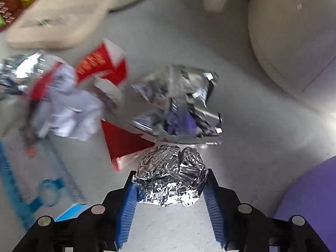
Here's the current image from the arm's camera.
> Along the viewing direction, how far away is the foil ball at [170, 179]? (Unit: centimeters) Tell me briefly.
Seen from the camera, the foil ball at [170, 179] lies at a depth of 10.6 cm.
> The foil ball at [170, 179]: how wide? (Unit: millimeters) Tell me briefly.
The physical width of the foil ball at [170, 179] comes out to 42 mm.
